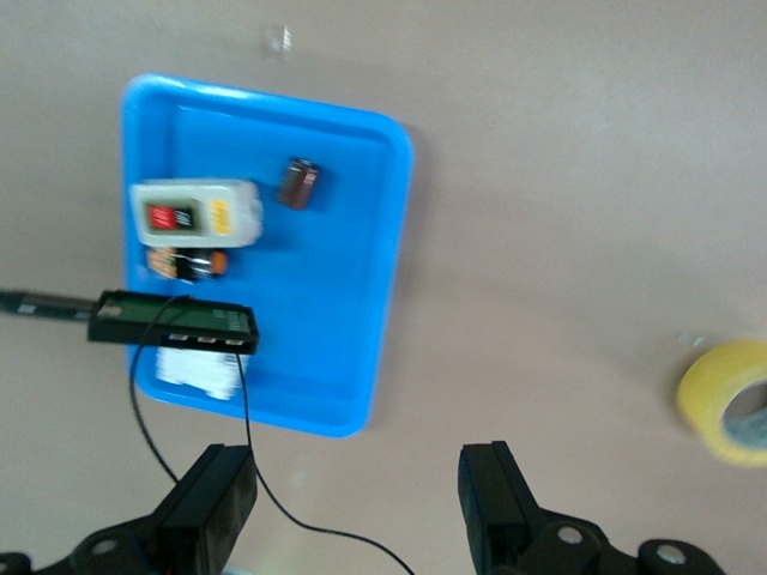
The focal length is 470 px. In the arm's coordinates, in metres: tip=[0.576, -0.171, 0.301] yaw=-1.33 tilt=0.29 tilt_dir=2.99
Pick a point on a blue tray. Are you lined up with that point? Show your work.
Blue tray: at (387, 273)
Going straight down, the gripper lands at: (412, 246)
Error right in the picture ≈ -0.021 m
Error up in the picture ≈ -0.019 m
Picture right, in the arm's axes = (cos(yaw), sin(yaw)) = (cos(-1.33), sin(-1.33)) = (0.238, -0.971)
Picture up, in the arm's axes = (-sin(yaw), cos(yaw)) = (0.971, 0.238)
Move = error right × picture right + error up × picture up = -0.021 × (0.238, -0.971) + (-0.019) × (0.971, 0.238) = (-0.023, 0.016) m
Goal = tip + move = (0.576, -0.171) + (-0.023, 0.016) = (0.553, -0.155) m
Length of the move = √((-0.023)² + 0.016²) = 0.028 m
Lined up (within 0.02 m)? 0.028 ≥ 0.02, so no
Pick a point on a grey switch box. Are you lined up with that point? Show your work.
Grey switch box: at (195, 213)
Going straight down, the gripper lands at: (412, 246)
Error right in the picture ≈ -0.188 m
Error up in the picture ≈ 0.041 m
Picture right, in the arm's axes = (cos(yaw), sin(yaw)) = (cos(-1.33), sin(-1.33)) = (0.238, -0.971)
Picture up, in the arm's axes = (-sin(yaw), cos(yaw)) = (0.971, 0.238)
Move = error right × picture right + error up × picture up = -0.188 × (0.238, -0.971) + 0.041 × (0.971, 0.238) = (-0.005, 0.192) m
Goal = tip + move = (0.576, -0.171) + (-0.005, 0.192) = (0.571, 0.021) m
Length of the move = √((-0.005)² + 0.192²) = 0.192 m
Lined up (within 0.02 m)? 0.192 ≥ 0.02, so no
